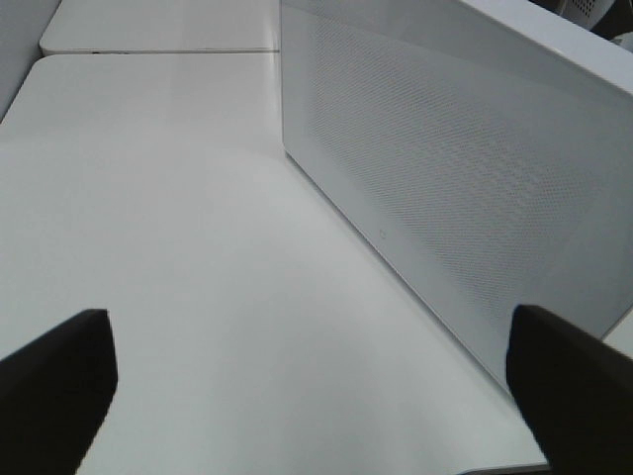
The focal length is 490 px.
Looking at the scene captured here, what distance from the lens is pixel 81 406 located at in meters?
0.10

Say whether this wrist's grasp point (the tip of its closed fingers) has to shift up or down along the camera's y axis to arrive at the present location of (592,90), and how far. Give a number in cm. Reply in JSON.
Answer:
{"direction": "up", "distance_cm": 8.6}

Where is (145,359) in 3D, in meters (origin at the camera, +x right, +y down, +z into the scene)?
(-0.130, 0.110, 0.377)

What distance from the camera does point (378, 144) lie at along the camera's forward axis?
0.37m

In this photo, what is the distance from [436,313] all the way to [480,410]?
7.9 cm

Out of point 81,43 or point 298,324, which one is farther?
point 81,43

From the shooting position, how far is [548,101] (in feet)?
0.77

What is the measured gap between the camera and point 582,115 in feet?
0.73

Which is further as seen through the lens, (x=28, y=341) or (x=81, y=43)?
(x=81, y=43)

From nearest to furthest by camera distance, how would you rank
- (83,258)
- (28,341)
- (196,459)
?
1. (196,459)
2. (28,341)
3. (83,258)

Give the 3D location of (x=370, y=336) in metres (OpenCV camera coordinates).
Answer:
(0.045, 0.098, 0.395)

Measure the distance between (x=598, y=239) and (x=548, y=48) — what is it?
0.313ft

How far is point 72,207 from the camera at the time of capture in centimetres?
48.0

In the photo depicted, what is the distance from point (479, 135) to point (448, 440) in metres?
0.21

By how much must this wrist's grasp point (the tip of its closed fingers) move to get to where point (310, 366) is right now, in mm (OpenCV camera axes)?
(-4, 84, 256)

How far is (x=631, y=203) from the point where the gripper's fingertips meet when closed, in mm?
177

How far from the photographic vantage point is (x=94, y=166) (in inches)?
20.44

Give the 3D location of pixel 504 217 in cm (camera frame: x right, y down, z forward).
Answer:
(11.3, 0.1, 29.0)

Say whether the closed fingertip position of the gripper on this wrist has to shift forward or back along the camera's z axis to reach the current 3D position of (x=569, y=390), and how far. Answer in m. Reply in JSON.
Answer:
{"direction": "back", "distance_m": 0.024}

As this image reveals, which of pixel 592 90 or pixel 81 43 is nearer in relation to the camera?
pixel 592 90

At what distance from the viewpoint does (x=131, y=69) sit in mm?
643

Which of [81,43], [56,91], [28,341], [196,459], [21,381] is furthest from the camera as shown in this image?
[81,43]

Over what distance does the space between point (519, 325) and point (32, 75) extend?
0.69m

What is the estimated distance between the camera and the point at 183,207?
0.48m

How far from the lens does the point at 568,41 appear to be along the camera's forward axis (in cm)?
22.8

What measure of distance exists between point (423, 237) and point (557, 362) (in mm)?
274

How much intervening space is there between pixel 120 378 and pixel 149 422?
0.140ft
